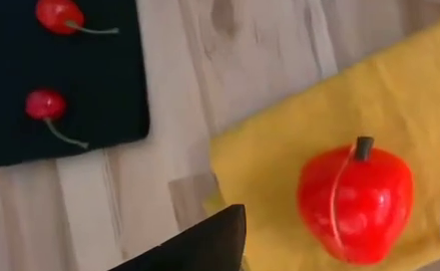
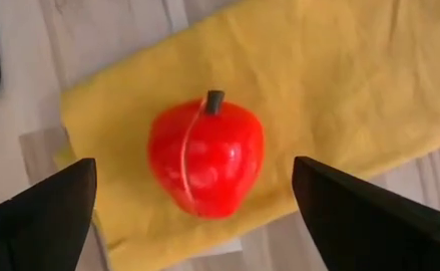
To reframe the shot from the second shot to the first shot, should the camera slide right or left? left
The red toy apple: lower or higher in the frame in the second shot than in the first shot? higher
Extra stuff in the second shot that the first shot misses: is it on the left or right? right
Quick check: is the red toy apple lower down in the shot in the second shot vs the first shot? no
